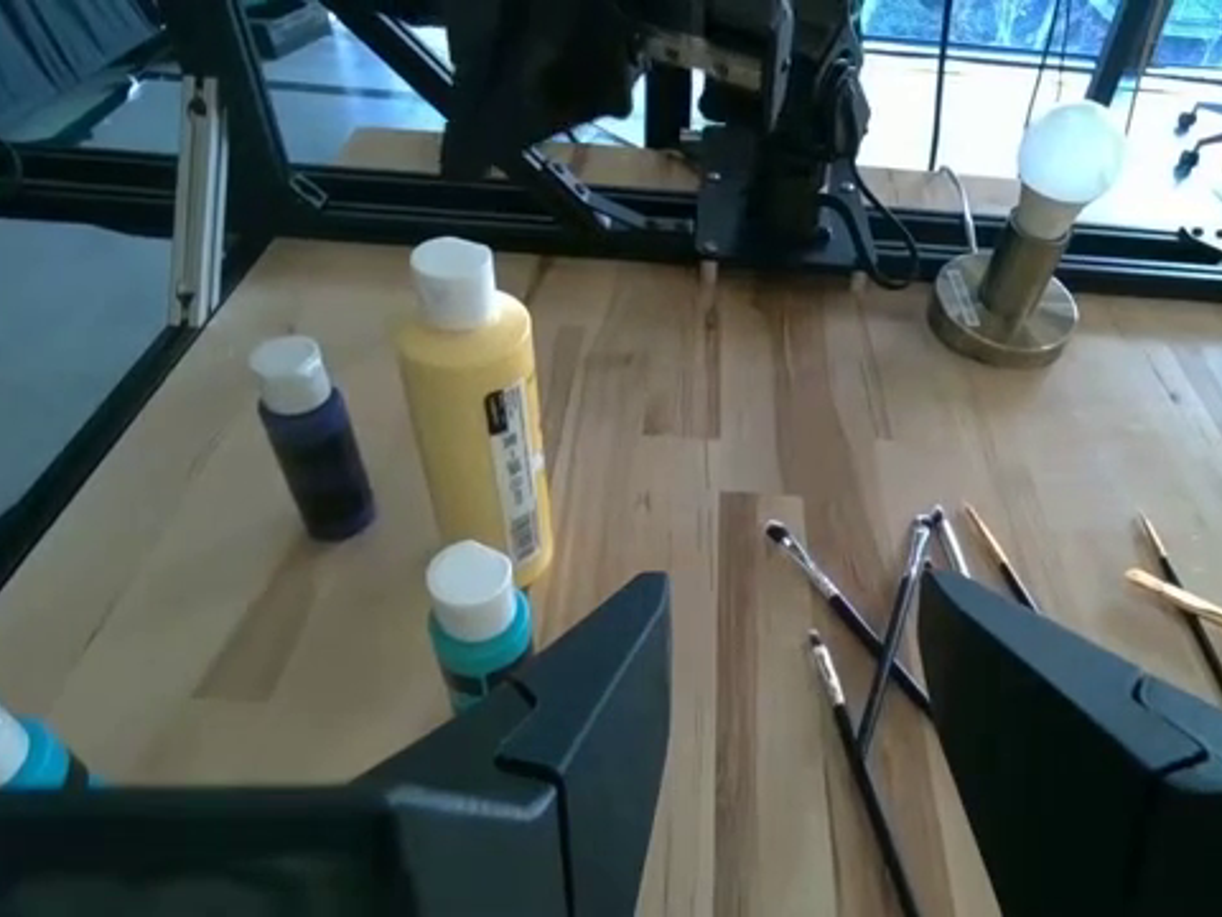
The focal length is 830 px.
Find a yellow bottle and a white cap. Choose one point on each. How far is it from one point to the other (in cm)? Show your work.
Yellow bottle: at (469, 340), depth ≈ 29.0 cm
White cap: at (469, 571), depth ≈ 26.7 cm
Difference across the image ≈ 7.9 cm
Depth difference = 29.0 - 26.7 = 2.3 cm
Total distance = √(difference across the image² + depth difference²) = √(7.9² + 2.3²) = 8.2 cm
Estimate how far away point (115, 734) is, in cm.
31.8
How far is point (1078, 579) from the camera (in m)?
0.414
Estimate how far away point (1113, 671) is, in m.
0.076
